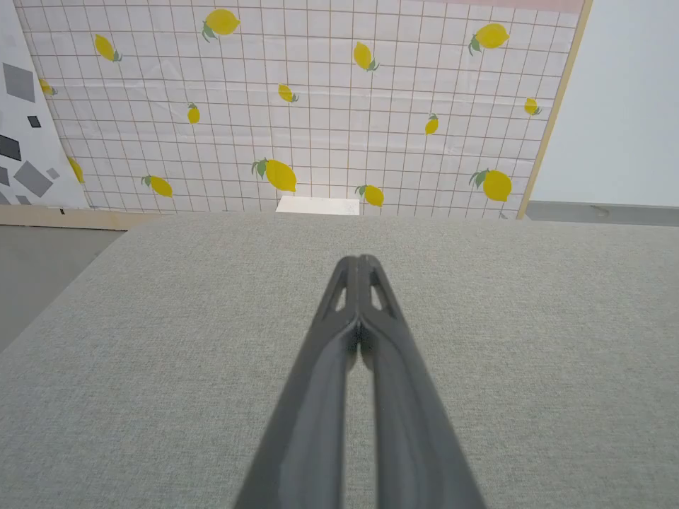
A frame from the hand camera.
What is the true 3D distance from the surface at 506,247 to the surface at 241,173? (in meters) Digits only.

0.752

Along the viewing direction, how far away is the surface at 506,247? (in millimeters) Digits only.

394

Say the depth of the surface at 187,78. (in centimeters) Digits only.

81.0

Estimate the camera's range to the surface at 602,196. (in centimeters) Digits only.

114.0

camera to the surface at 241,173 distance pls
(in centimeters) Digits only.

95.0

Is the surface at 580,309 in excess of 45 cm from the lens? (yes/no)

No.

